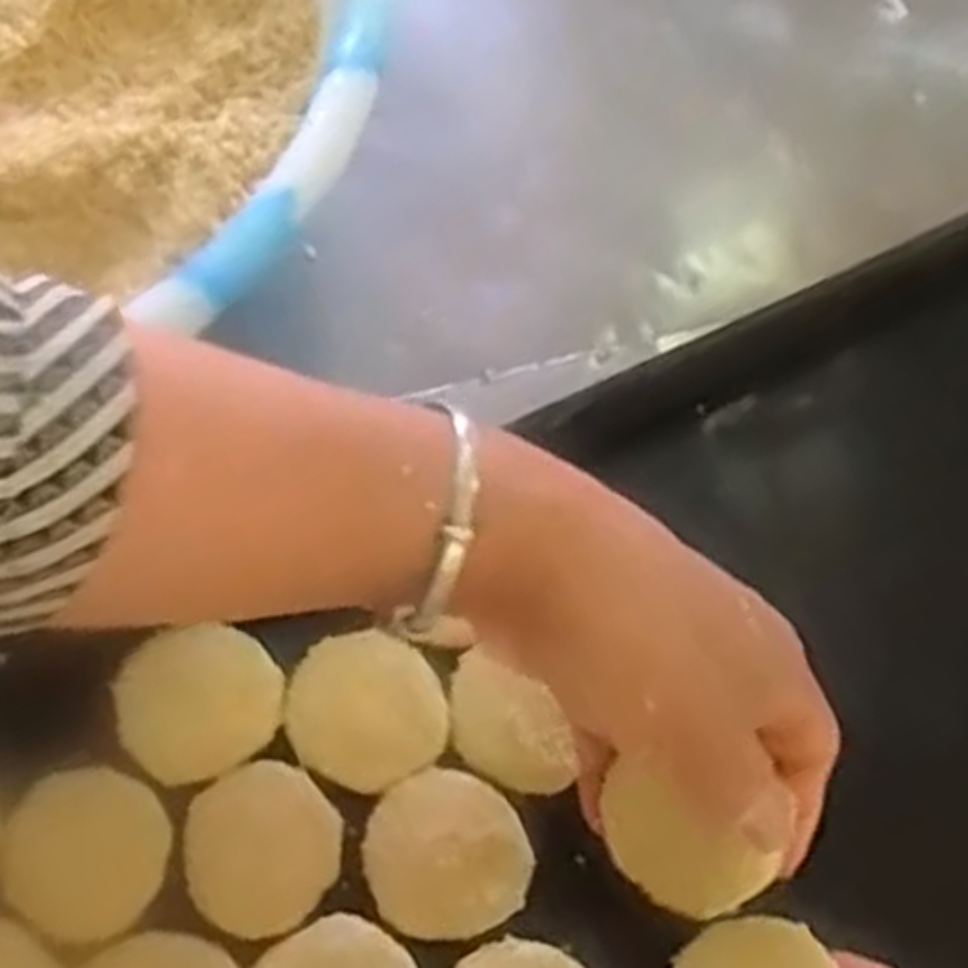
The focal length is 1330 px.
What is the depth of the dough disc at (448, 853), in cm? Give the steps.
Endpoints: (448, 769), (448, 941)
Actual size ≈ 6.0 cm
Size in pixels = 941 - 769 = 172 px
Depth = focal length × actual size / size in pixels = 1330 × 6.0 / 172 = 46.4 cm
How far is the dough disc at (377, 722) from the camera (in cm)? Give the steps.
Endpoints: (283, 711), (449, 711)
Actual size ≈ 6.0 cm
Size in pixels = 449 - 283 = 166 px
Depth = focal length × actual size / size in pixels = 1330 × 6.0 / 166 = 48.1 cm
